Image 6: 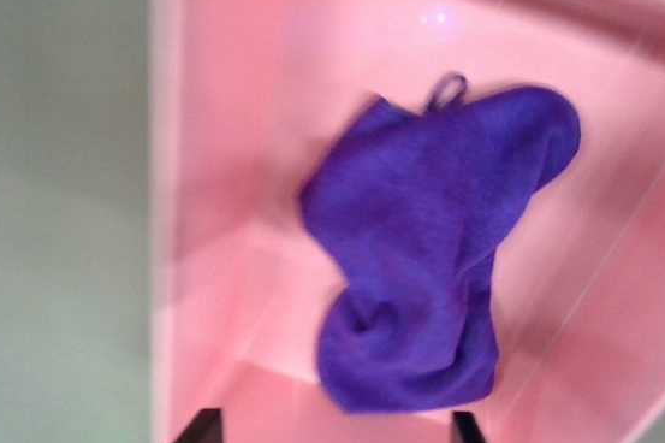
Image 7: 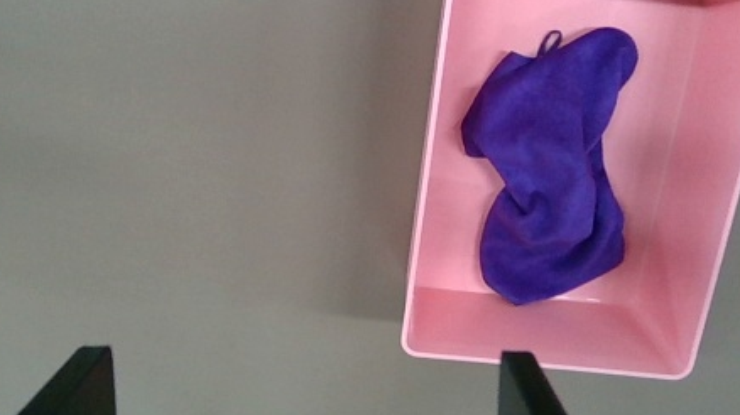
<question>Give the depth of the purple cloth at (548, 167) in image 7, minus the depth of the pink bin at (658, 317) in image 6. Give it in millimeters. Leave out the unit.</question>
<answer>335</answer>
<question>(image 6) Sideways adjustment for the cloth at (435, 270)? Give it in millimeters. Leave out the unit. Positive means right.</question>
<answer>48</answer>
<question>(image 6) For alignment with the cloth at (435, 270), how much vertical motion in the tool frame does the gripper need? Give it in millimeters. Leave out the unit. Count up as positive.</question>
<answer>41</answer>
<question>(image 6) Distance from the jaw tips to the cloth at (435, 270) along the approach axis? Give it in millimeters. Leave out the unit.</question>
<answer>104</answer>
